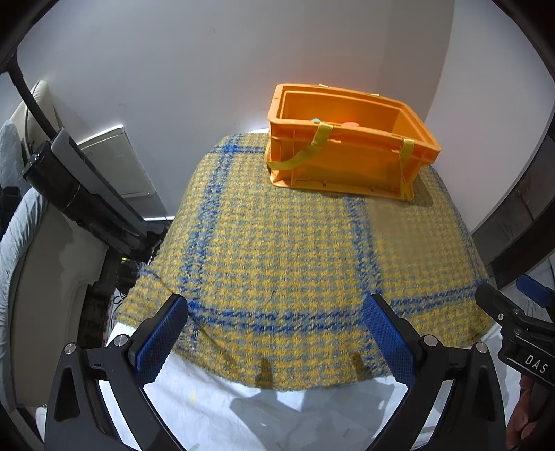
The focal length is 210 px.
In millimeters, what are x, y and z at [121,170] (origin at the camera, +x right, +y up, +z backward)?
(-518, 225, -568)

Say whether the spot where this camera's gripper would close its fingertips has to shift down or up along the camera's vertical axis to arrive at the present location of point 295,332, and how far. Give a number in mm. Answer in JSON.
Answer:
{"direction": "down", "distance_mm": 85}

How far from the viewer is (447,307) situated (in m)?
0.241

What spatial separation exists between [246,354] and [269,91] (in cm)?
53.7

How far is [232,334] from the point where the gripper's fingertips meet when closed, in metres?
0.147

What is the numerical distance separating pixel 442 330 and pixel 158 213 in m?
0.947

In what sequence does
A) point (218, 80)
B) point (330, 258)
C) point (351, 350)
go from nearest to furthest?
point (351, 350) → point (330, 258) → point (218, 80)

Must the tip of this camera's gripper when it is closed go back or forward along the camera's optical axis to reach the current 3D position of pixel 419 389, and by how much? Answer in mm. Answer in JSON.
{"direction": "back", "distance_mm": 88}

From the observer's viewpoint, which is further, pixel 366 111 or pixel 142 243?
pixel 142 243

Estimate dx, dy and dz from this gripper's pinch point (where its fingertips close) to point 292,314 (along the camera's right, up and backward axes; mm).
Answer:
(25, -65, -128)

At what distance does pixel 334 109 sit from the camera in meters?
0.403

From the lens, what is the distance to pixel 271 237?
321 mm

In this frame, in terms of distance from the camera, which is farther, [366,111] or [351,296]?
[366,111]

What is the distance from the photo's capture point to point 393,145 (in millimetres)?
285

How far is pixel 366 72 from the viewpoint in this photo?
0.383 metres

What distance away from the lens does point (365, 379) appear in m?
0.204

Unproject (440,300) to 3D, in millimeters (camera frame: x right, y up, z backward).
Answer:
(267, -103, -251)

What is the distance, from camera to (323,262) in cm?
30.0

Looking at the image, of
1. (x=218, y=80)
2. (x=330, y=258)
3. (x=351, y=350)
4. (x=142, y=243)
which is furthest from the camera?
(x=142, y=243)

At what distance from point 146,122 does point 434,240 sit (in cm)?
74.7

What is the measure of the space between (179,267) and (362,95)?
1.631 ft

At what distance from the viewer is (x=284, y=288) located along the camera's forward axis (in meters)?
0.277

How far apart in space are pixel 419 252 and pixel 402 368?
0.319 metres

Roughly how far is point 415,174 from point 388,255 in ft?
0.550

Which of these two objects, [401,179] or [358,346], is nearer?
[358,346]

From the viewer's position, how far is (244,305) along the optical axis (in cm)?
26.3

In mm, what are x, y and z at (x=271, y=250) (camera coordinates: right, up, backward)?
(-3, -22, -309)
